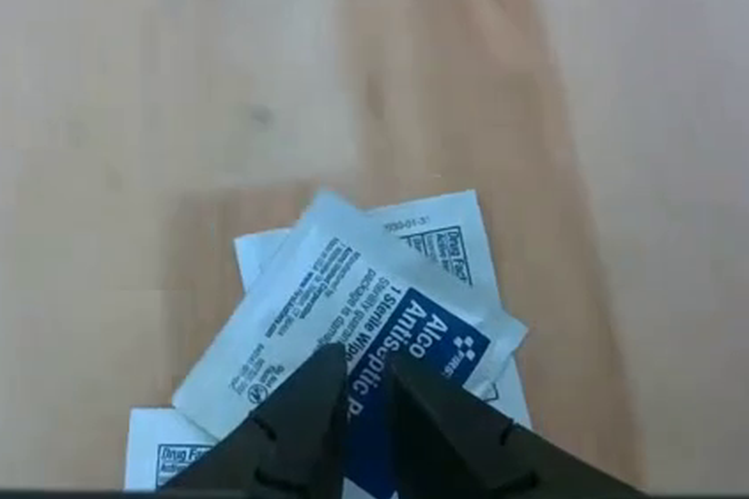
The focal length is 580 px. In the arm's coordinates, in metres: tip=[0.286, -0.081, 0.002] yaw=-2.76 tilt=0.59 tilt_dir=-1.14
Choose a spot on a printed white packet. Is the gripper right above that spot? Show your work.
Printed white packet: pixel (347, 289)
Spot straight below the gripper: (357, 373)
Offset right in the image ≈ -0.002 m
Offset up in the image ≈ 0.016 m
Image right, in the arm's axes = (cos(yaw), sin(yaw)) = (cos(-2.76), sin(-2.76)) = (-0.928, -0.372)
Image up, in the arm's axes = (-sin(yaw), cos(yaw)) = (0.372, -0.928)
Move = offset right × image right + offset up × image up = -0.002 × (-0.928, -0.372) + 0.016 × (0.372, -0.928) = (0.008, -0.014) m
New position = tip + move = (0.286, -0.081) + (0.008, -0.014) = (0.294, -0.095) m
Distance to move = √(0.008² + (-0.014)²) = 0.016 m
Lined up (within 0.02 m)? 0.016 < 0.02, so yes
